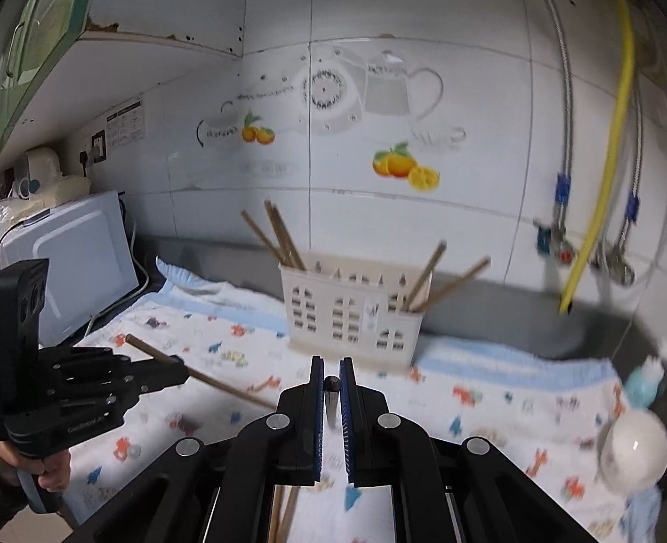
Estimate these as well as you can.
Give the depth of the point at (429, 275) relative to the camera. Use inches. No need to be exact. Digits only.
14

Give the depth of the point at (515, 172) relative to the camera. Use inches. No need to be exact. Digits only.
13

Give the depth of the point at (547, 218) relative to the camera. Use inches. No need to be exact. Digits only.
14

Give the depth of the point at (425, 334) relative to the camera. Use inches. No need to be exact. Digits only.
18

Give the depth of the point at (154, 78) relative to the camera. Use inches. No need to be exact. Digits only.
15

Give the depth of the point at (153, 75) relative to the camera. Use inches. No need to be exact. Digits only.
14

